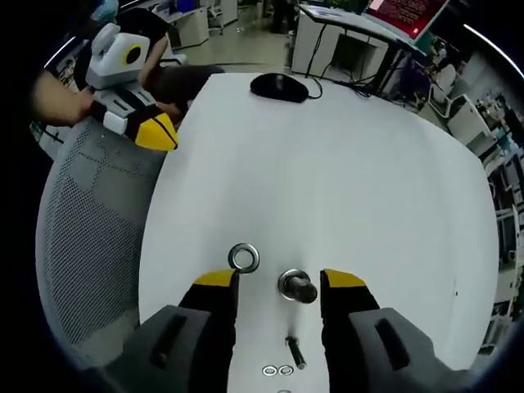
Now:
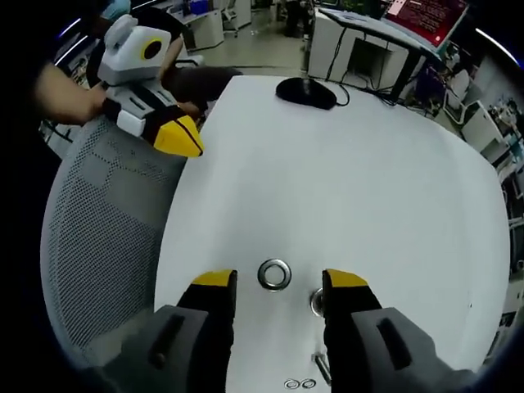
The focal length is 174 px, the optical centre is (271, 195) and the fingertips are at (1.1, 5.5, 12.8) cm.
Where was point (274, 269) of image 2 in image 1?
[243, 253]
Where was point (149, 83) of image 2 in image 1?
[131, 85]
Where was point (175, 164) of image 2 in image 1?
[156, 160]
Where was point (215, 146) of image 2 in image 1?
[193, 143]
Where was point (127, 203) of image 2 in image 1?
[112, 200]
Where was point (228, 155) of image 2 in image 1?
[203, 150]
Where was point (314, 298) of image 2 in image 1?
[282, 281]
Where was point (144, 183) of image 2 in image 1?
[130, 181]
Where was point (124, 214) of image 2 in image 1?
[109, 210]
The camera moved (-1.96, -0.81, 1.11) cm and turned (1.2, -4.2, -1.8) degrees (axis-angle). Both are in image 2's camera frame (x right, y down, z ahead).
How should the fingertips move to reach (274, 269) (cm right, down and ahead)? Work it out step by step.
Same point in image 1: (243, 253)
Lens distortion: too large to triangulate
Depth by eye: about 17.4 cm
Right of the camera: about 0.3 cm
Down from the camera: about 7.8 cm
From the fingertips = (right, down, depth) - fingertips = (0.3, 7.8, 17.4) - (1.1, 5.5, 12.8) = (-0.8, 2.3, 4.6) cm
Is that point where the fingertips would close? no
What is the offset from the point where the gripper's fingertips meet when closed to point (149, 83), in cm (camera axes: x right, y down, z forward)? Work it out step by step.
Same point in image 1: (131, 85)
Lens distortion: too large to triangulate
Depth by eye: about 13.3 cm
Right of the camera: about -14.5 cm
Down from the camera: about -13.4 cm
From the fingertips = (right, down, depth) - fingertips = (-14.5, -13.4, 13.3) - (1.1, 5.5, 12.8) = (-15.6, -18.9, 0.5) cm
Is that point where the fingertips would close? no
